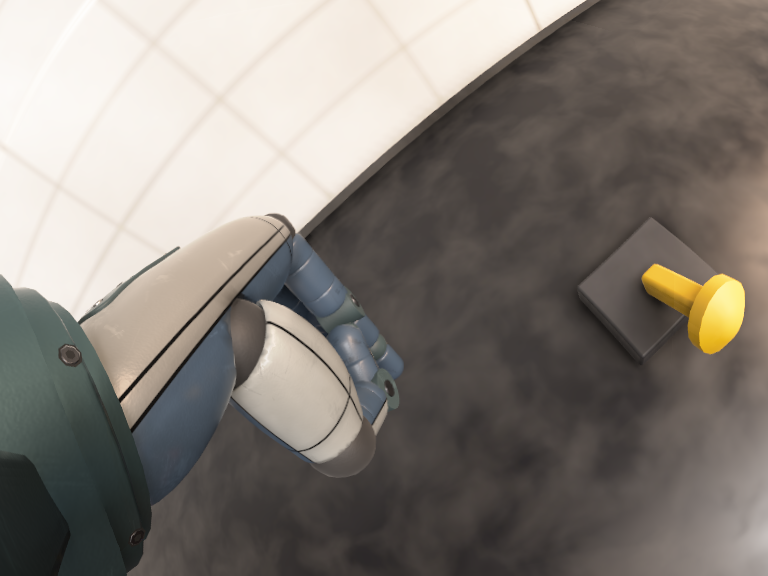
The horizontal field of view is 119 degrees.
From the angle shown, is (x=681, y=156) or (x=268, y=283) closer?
(x=268, y=283)

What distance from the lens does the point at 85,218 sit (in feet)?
0.921

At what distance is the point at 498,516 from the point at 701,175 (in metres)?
0.266

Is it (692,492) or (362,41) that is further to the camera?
(362,41)

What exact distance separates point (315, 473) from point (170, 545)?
0.904ft

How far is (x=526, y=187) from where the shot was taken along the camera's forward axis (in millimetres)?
273

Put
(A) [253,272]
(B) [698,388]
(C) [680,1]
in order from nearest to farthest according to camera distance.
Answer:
1. (A) [253,272]
2. (B) [698,388]
3. (C) [680,1]

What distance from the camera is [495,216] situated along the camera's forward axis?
10.99 inches

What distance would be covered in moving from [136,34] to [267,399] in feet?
1.042

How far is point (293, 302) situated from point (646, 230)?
205mm

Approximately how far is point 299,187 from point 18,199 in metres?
0.307

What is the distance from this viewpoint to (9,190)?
21.9cm

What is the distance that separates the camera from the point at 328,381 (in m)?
0.087

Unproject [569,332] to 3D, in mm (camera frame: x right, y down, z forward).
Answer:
(114, 27, 207)

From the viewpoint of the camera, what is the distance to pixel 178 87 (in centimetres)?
25.1

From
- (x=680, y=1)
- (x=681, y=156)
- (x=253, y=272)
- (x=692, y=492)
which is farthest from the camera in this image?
(x=680, y=1)

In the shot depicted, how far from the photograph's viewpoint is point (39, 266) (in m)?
0.281

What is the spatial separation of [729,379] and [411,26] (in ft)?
1.223

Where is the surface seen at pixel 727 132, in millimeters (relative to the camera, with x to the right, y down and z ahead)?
(266, -120, 179)

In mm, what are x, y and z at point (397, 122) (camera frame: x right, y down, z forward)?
(14, -171, 355)

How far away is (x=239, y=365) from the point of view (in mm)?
76

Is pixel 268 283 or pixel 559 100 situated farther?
pixel 559 100

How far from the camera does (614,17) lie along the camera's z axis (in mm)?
297
